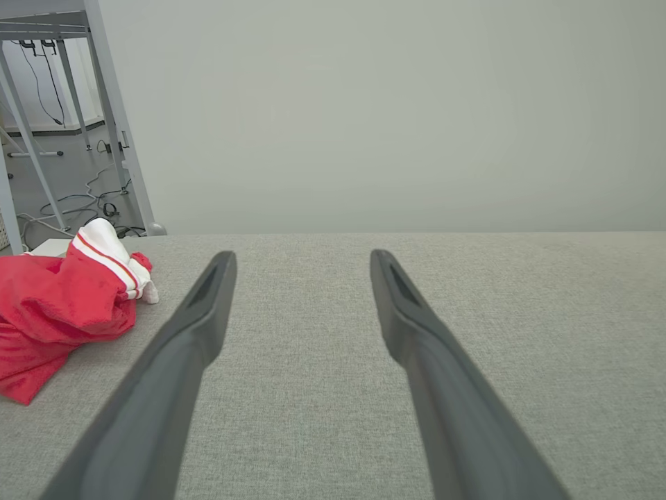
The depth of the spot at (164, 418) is 59mm.
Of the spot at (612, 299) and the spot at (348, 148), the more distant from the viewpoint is the spot at (348, 148).
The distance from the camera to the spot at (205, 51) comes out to 549mm.
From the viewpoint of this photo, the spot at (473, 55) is 554mm away.
